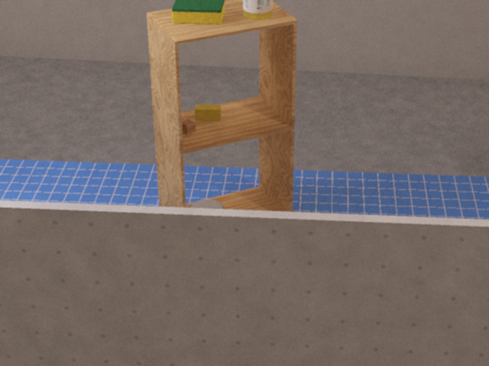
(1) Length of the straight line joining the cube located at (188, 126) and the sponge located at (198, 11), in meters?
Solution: Roughly 0.26 m.
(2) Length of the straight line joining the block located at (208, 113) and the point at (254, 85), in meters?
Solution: Roughly 2.35 m.
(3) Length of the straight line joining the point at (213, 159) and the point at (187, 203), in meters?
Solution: Roughly 1.56 m.
